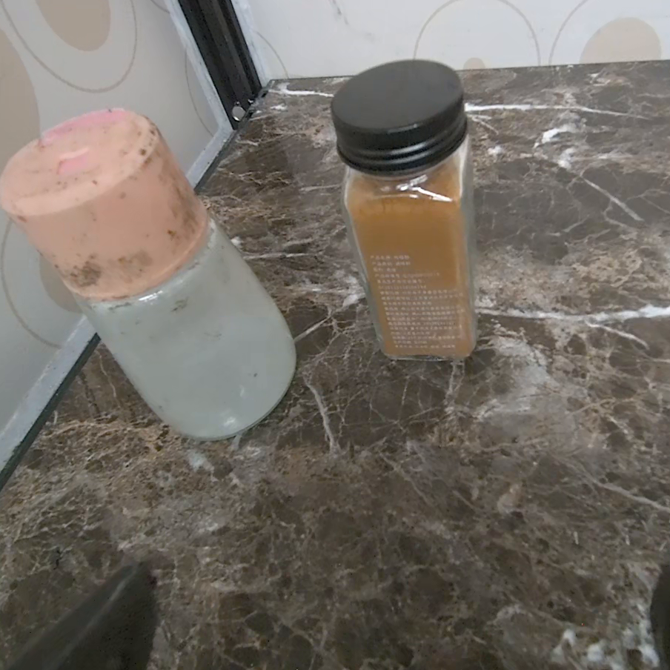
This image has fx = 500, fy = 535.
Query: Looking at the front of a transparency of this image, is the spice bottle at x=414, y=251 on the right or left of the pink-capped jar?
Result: right
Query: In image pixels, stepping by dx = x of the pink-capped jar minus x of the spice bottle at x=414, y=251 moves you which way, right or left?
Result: left
